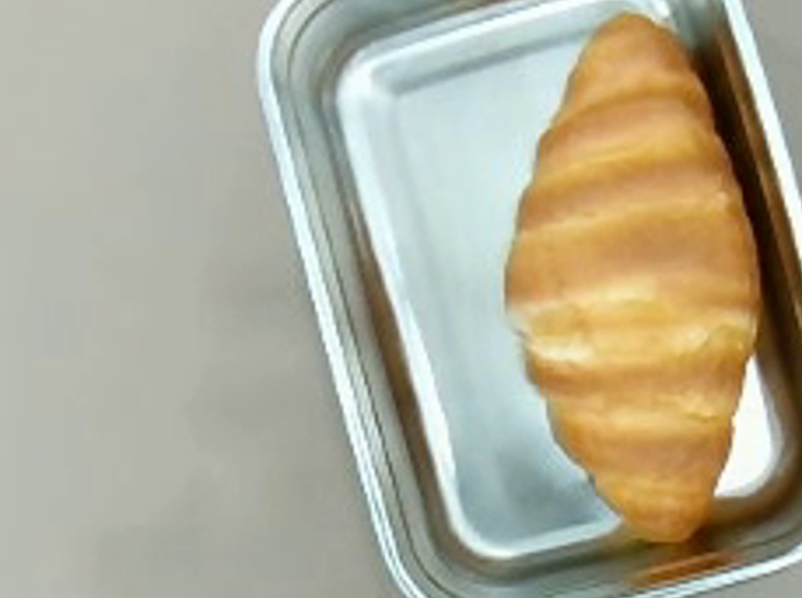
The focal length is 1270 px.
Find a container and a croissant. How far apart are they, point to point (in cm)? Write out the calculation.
Container: at (422, 54), depth: about 37.1 cm
Croissant: at (632, 281), depth: about 32.3 cm
Gap in the image plane: about 9.0 cm
Depth gap = 37.1 - 32.3 = 4.8 cm
Distance = sqrt(gap in the image plane^2 + depth gap^2) = sqrt(9.0^2 + 4.8^2) = 10.2 cm
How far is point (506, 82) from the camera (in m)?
0.369
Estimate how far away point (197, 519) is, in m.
0.405
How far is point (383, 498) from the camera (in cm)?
33.9
